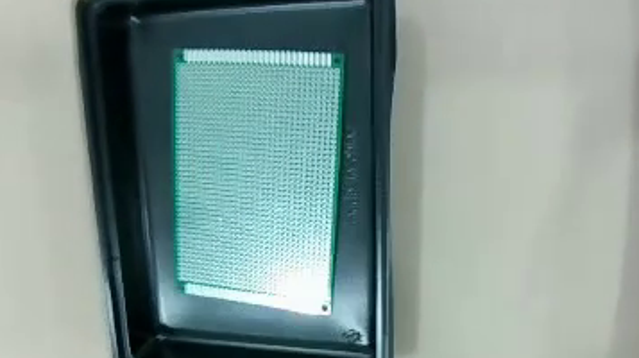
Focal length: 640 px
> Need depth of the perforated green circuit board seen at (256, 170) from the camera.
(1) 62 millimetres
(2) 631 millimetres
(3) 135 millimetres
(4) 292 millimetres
4
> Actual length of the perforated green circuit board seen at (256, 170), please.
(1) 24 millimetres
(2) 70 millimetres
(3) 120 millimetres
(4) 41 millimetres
3
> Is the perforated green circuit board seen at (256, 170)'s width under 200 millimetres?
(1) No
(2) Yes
2
